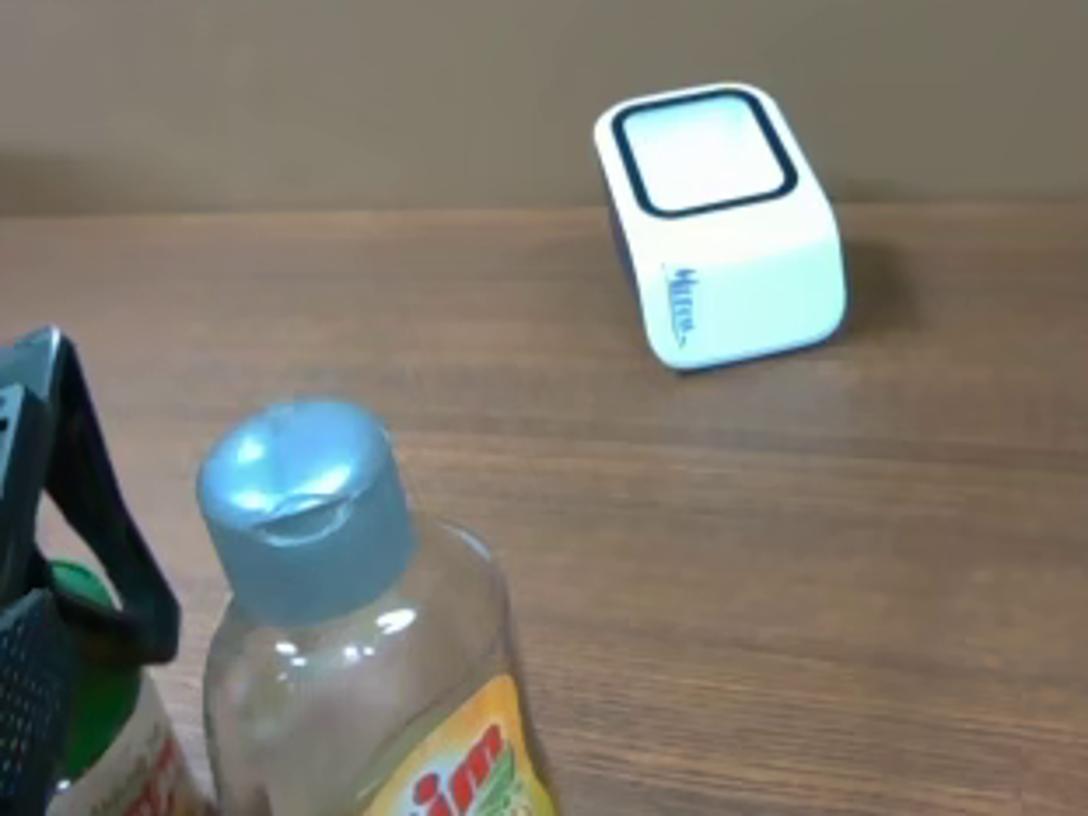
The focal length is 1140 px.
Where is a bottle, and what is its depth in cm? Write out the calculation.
Pixel: (376, 758)
Edges: (207, 679), (510, 626)
Span in the image = sqrt((510 - 207)**2 + (679 - 626)**2) = 308 px
Actual span ~ 5.3 cm
Distance = focal length * actual span / span in the image = 1140 * 5.3 / 308 = 19.6 cm
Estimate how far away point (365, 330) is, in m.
0.577
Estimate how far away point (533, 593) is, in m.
0.384
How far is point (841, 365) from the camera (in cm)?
48.6
